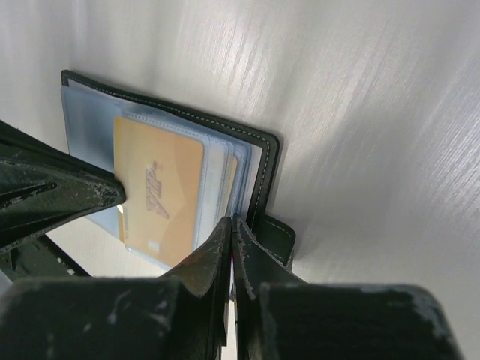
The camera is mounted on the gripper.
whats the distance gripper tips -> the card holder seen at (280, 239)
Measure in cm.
2.6 centimetres
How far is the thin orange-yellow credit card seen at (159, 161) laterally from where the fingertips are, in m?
0.038 metres left
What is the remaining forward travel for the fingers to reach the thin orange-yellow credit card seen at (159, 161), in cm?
2.6 centimetres
